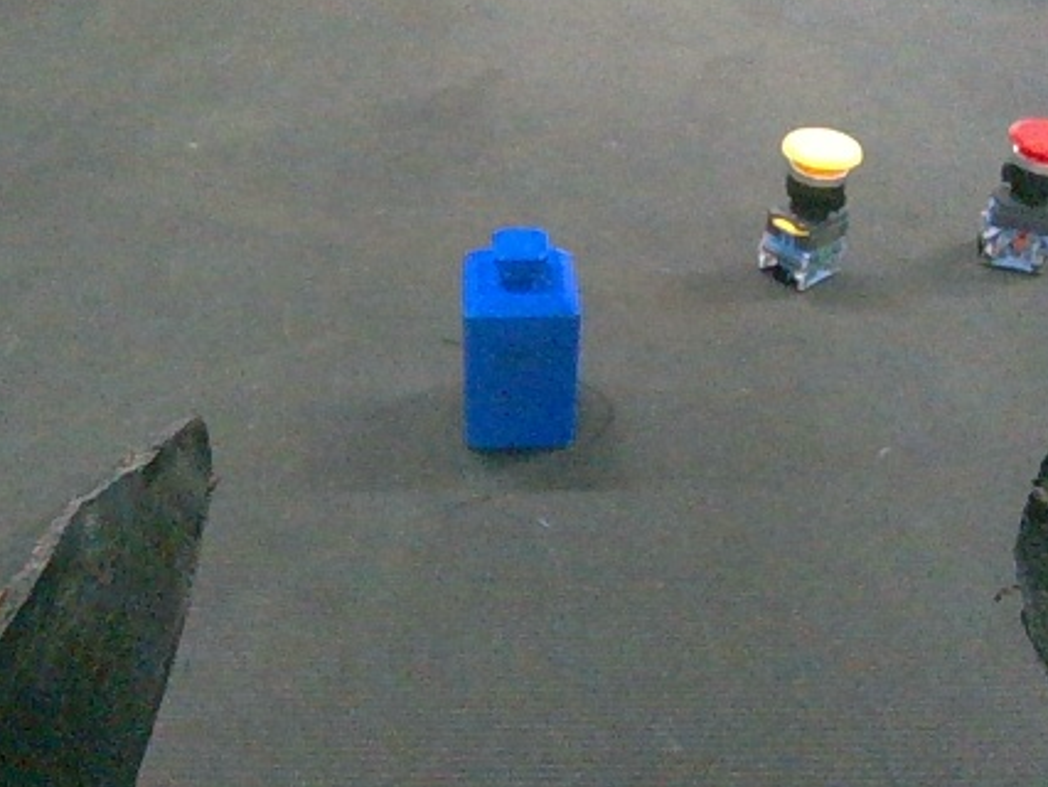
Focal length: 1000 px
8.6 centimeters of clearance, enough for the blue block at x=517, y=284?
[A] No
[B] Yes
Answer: [B]
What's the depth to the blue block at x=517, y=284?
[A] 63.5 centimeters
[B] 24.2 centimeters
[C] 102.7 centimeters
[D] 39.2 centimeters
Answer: [D]
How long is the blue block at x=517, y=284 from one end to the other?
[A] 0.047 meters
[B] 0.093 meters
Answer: [B]
